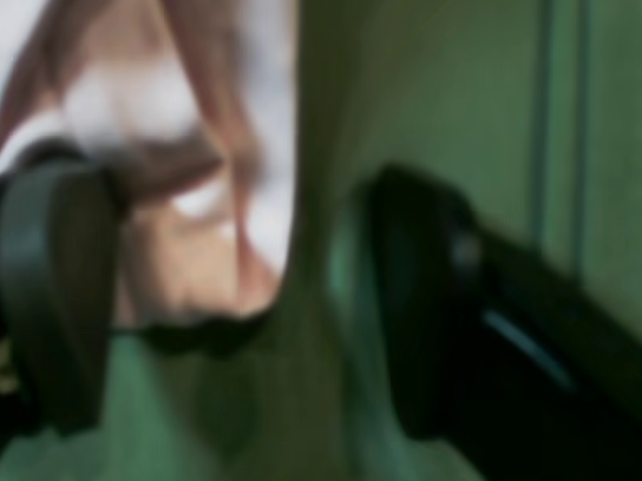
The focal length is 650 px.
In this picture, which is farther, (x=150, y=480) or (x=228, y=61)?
(x=150, y=480)

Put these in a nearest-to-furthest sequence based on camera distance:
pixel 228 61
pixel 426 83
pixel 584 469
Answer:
pixel 584 469
pixel 228 61
pixel 426 83

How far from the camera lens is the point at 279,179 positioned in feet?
0.337

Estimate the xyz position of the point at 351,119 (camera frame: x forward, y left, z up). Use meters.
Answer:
(0.114, -0.005, 0.021)

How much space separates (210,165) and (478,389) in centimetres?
4.9

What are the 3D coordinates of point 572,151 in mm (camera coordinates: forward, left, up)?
(116, -42, 15)

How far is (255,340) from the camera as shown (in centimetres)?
11.5

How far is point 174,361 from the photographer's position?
4.51 inches

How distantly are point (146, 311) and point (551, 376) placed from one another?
0.064 metres

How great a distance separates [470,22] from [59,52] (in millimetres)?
68

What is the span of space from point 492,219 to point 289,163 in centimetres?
3.8

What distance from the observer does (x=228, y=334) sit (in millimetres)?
115

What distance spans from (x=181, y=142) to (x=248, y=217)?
19 mm

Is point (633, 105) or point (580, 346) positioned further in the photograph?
point (633, 105)

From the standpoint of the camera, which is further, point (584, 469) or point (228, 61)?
point (228, 61)

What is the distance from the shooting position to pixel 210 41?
0.093 meters

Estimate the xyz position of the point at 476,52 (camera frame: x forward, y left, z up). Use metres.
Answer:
(0.115, -0.026, 0.032)

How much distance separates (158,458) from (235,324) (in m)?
0.029

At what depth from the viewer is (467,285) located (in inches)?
3.24

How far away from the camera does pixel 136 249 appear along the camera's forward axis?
10.2 centimetres

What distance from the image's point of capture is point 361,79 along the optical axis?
0.114 m

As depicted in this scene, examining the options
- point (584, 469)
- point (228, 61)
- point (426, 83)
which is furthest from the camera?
point (426, 83)

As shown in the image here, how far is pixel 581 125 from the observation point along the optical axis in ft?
0.379
